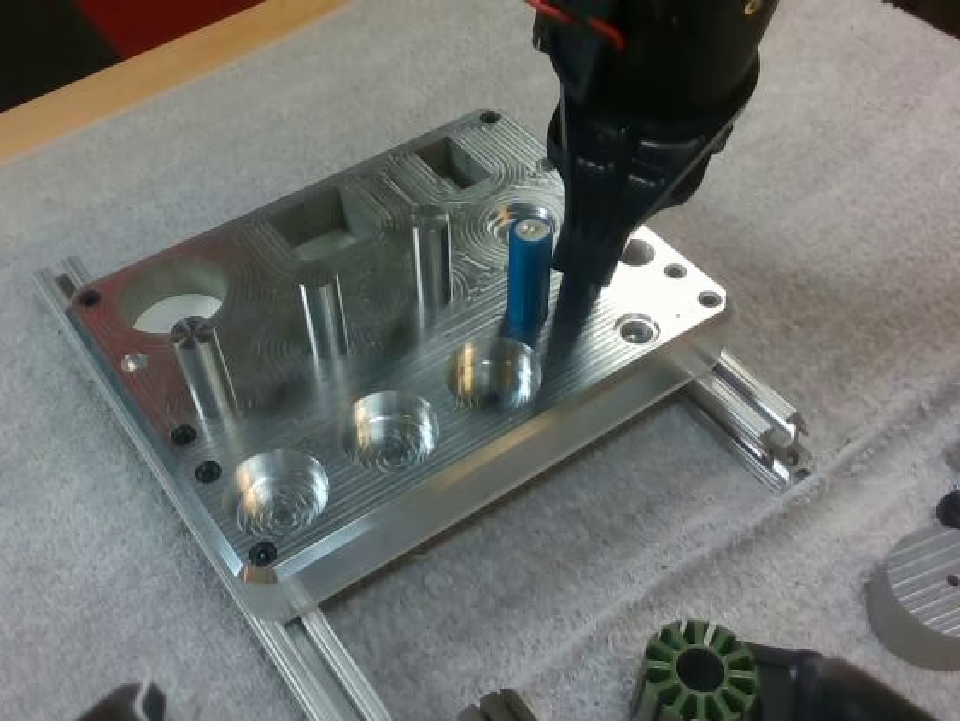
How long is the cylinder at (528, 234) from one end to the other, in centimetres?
about 5 cm

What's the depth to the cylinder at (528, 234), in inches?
about 16 in

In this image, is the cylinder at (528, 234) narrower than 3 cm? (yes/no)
yes

